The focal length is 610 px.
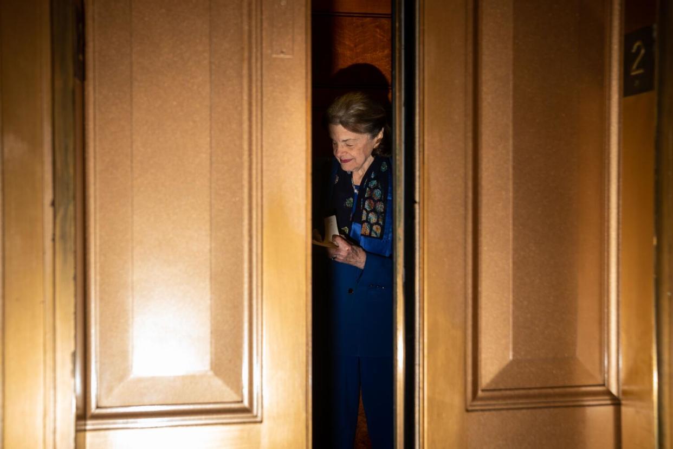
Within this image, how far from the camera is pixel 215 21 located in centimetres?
152

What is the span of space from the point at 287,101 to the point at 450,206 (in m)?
0.50

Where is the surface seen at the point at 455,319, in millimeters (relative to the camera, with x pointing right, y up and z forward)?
(309, -246, 1589)

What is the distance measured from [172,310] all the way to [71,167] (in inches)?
16.4

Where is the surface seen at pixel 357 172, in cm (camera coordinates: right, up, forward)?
(8, 20, 237)

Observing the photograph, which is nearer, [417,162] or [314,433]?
[417,162]

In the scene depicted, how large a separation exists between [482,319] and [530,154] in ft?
1.49

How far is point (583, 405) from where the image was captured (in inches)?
64.9

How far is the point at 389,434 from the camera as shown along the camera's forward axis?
2.27 meters

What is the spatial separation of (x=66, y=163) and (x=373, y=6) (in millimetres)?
1969

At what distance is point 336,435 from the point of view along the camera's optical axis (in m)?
2.29

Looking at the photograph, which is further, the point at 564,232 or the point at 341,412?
the point at 341,412

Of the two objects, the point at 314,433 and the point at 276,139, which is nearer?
the point at 276,139

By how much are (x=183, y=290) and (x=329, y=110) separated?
109cm

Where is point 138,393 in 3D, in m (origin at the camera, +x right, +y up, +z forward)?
(-0.49, -0.42, 1.50)

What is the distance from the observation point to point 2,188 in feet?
4.59

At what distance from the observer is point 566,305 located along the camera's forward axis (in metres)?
1.64

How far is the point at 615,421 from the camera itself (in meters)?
1.66

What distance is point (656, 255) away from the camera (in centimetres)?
157

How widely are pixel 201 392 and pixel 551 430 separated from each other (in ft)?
3.06

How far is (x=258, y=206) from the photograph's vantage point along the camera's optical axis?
1.53 m
